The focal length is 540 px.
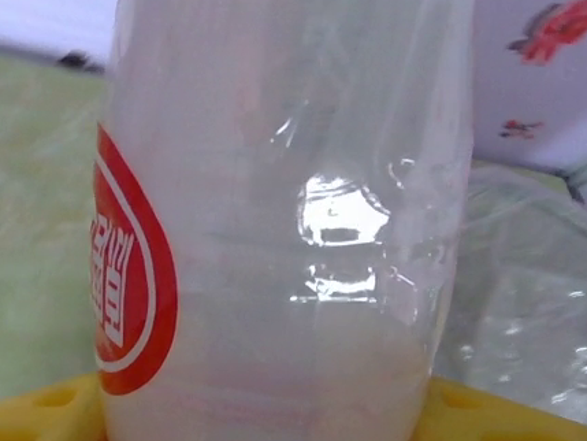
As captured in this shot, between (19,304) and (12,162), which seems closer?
(19,304)

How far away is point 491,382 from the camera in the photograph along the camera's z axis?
1.227 feet

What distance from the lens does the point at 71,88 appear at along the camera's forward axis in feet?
1.77

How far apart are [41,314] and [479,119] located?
0.63 meters

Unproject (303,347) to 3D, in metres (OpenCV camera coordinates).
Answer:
(0.001, 0.011, 0.048)

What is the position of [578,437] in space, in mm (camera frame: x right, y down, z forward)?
(36, 27, 72)

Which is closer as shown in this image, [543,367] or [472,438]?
[472,438]

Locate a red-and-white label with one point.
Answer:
[133, 281]

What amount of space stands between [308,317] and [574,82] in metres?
0.81

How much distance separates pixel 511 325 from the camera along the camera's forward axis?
1.200ft

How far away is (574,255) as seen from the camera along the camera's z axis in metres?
0.33

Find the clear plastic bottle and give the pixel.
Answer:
(277, 144)

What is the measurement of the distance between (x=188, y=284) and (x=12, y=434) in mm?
41

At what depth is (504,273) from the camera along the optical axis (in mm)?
347

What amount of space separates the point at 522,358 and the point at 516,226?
0.10 m

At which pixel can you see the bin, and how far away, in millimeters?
[550, 308], 351 millimeters

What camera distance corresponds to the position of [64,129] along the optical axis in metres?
0.51

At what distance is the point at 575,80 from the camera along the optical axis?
73.3cm

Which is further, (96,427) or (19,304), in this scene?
(19,304)

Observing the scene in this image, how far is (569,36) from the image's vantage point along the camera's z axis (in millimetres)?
662
